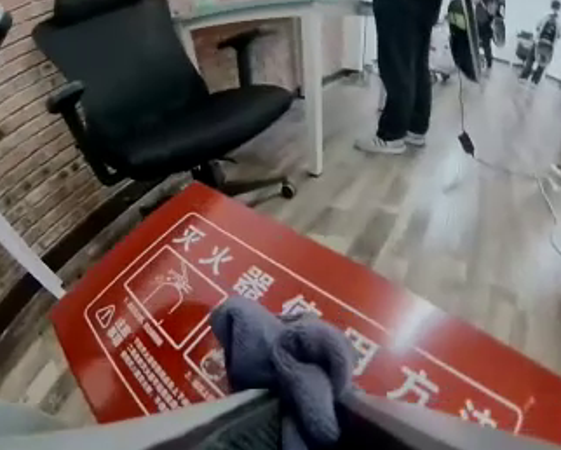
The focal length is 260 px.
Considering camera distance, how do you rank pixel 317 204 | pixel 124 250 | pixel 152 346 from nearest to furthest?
pixel 152 346, pixel 124 250, pixel 317 204

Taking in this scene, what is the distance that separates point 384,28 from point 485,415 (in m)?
1.41

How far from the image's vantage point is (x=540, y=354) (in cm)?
49.6

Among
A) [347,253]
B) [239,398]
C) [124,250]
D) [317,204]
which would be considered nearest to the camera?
[239,398]

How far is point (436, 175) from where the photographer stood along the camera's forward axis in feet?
3.94

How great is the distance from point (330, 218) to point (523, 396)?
3.108ft

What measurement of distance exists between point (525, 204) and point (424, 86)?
0.81 m

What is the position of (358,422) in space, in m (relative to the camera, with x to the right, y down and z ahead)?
(0.025, 0.066, 0.071)

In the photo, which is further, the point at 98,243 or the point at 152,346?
the point at 98,243

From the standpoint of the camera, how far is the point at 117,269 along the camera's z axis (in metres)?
0.20

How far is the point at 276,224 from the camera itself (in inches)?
8.15

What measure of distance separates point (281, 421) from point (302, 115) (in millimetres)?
2009

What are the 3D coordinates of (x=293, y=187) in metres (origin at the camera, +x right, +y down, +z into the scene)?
(0.055, -0.164, 1.147)

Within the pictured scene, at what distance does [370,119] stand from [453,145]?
614mm

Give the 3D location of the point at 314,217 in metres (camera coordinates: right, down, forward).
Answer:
(0.135, -0.033, 1.046)

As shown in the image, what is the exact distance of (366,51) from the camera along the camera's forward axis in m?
2.58

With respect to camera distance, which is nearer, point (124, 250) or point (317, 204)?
point (124, 250)

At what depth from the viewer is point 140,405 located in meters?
0.13

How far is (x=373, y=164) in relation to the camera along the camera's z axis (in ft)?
4.28

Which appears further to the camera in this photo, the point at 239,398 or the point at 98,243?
the point at 98,243

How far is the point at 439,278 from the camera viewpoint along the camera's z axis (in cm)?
75.7

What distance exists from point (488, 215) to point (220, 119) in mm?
1113

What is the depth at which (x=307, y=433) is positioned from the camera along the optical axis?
78 millimetres
